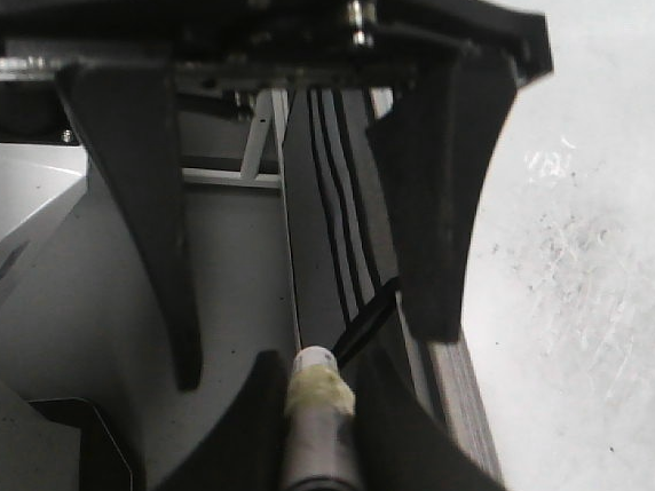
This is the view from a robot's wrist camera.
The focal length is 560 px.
What's the camera's distance to the point at (111, 261) in cm? 124.6cm
What's the depth of the point at (242, 48) in this frame in cm? 12.6cm
Say whether the point at (449, 427) is located less than 55cm from the camera that shot this. Answer yes or no. yes
I need to know which of the point at (324, 226) and the point at (474, 283) is farther from the camera. the point at (324, 226)
In this picture, how far from the camera is the point at (534, 462) in cm? 27.0cm
Measure the point at (111, 261) to the point at (534, 462), straight line. Answer in cm. 113.7cm
